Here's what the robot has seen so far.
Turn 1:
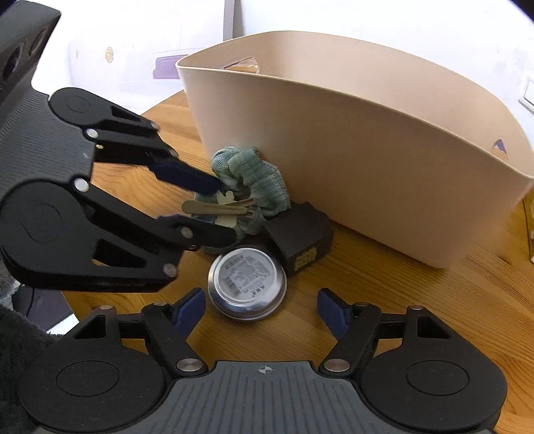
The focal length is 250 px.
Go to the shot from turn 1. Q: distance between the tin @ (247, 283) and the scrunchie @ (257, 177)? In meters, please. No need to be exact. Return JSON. {"estimate_m": 0.07}
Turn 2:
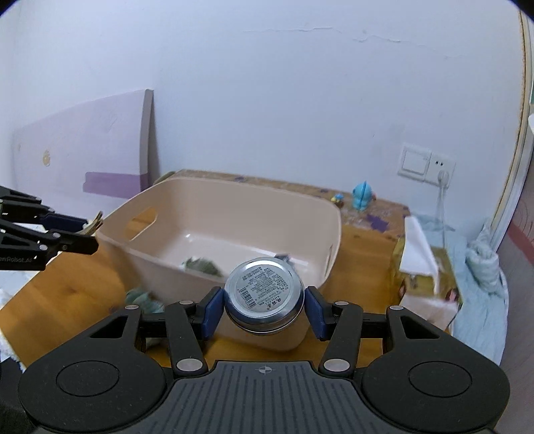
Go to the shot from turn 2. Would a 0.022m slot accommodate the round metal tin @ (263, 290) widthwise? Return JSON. {"estimate": false}
